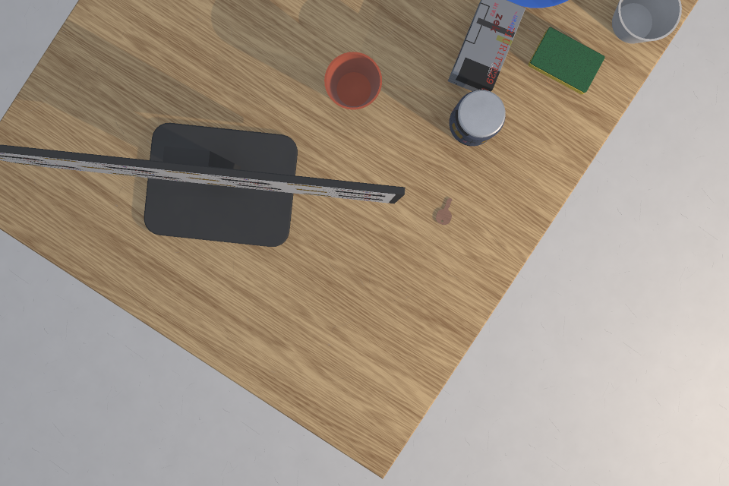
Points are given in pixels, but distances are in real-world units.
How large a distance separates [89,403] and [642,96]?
1497mm

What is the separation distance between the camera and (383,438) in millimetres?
1370

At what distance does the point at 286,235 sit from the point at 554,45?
489 mm

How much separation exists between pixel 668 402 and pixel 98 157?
1634mm

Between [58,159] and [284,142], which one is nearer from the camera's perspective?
[58,159]

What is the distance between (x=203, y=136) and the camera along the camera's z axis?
135.3cm

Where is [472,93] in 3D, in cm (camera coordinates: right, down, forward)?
(15.0, -20.7, 124.5)

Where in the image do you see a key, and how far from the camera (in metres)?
(444,213), 1.362 metres

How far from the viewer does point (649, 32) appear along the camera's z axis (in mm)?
1356

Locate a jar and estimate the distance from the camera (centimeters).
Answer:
(477, 118), 124.5 centimeters

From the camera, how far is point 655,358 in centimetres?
213.9

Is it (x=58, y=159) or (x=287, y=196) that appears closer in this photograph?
(x=58, y=159)

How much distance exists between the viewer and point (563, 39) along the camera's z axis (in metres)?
1.34

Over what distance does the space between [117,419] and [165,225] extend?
949 millimetres

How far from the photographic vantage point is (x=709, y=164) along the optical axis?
213.3 cm

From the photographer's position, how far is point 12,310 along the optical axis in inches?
84.16

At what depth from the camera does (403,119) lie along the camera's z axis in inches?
53.65

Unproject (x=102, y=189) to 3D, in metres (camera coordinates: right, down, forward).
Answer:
(-0.397, -0.081, 1.364)
